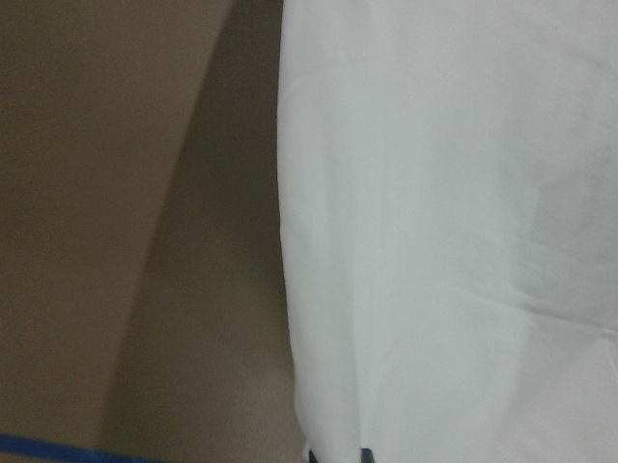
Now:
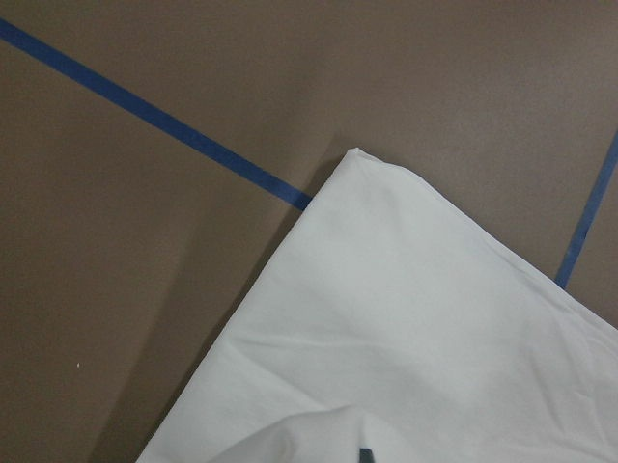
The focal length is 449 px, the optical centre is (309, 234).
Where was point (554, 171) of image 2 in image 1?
out of view
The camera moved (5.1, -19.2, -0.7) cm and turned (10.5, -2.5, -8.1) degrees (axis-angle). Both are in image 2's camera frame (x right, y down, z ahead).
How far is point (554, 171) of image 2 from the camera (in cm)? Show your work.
Same point in image 1: out of view, so can't triangulate
Depth by eye ≈ 30.8 cm
